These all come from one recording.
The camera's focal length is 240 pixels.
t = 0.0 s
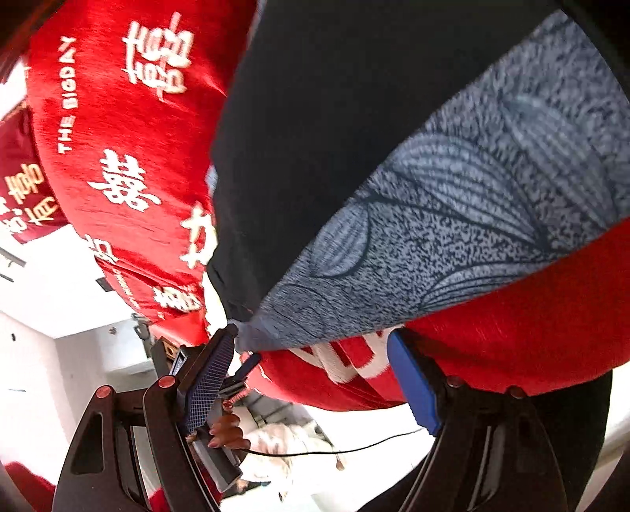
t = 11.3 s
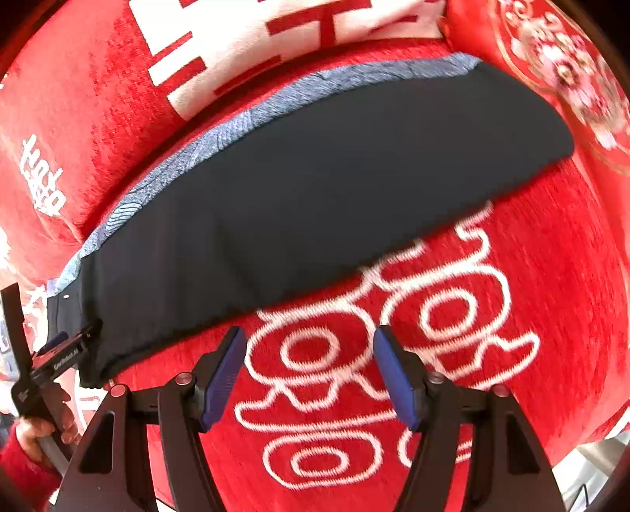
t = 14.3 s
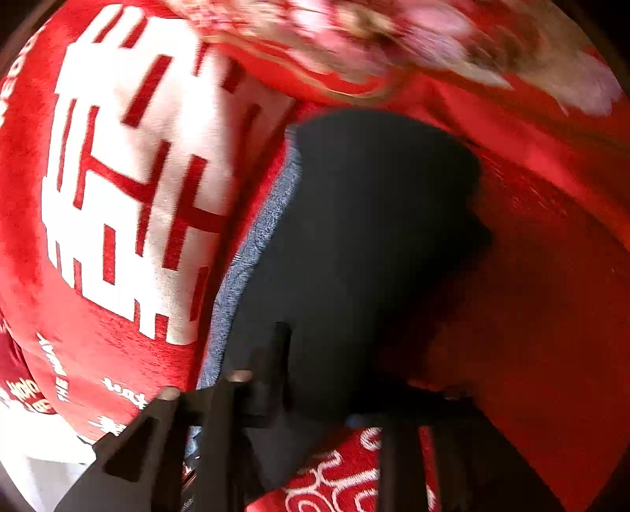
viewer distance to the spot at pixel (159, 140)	0.167 metres.
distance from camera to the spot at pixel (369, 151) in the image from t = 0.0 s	0.075 metres.
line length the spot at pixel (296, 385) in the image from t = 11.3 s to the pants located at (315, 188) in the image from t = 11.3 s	0.161 metres.
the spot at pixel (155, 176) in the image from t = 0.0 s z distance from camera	0.453 metres.
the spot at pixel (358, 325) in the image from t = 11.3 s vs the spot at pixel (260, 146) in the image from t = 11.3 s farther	The spot at pixel (260, 146) in the image from t = 11.3 s.
